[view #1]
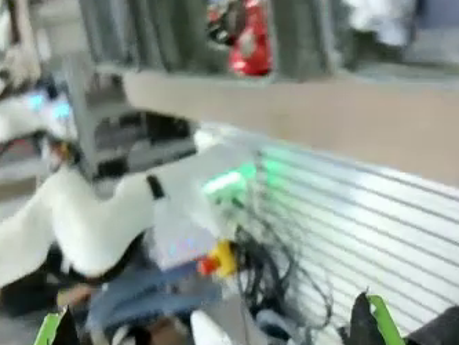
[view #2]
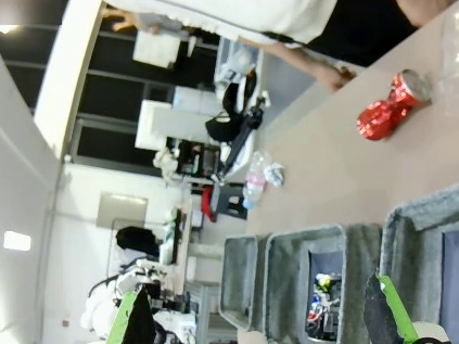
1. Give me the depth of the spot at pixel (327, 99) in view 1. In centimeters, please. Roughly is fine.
53 centimetres.
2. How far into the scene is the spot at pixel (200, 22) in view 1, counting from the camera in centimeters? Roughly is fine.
70 centimetres.
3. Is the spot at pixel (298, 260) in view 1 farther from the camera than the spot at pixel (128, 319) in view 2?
Yes.
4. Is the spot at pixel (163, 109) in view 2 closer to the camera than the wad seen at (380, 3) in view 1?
No.
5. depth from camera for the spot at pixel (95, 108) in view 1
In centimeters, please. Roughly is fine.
228 centimetres.
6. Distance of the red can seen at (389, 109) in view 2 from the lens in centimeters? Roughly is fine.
52 centimetres.
